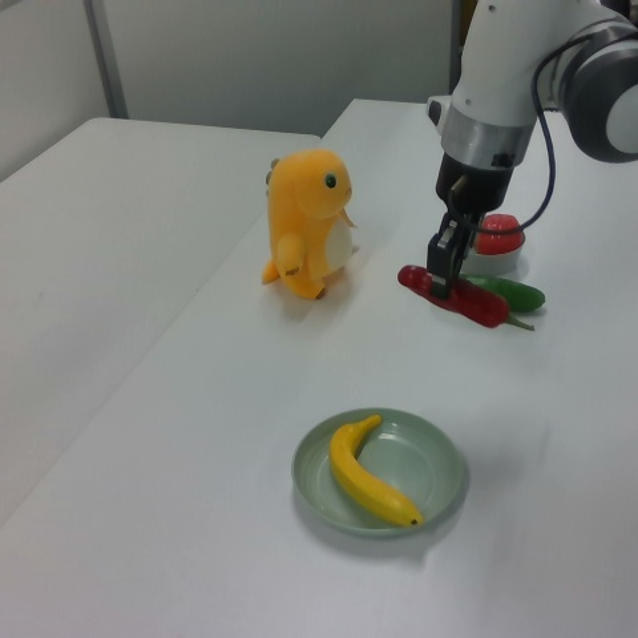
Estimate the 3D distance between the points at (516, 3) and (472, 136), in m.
0.129
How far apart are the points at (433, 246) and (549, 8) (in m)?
0.255
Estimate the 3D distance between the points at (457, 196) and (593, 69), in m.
0.190
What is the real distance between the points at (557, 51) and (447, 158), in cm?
15.0
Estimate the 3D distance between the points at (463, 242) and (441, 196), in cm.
6.1
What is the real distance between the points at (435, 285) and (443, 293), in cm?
1.6
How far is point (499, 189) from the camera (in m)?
0.838
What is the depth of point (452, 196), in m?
0.848
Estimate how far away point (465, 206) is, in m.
0.847
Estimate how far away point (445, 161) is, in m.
0.844
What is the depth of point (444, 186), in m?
0.853
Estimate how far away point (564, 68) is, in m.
0.750
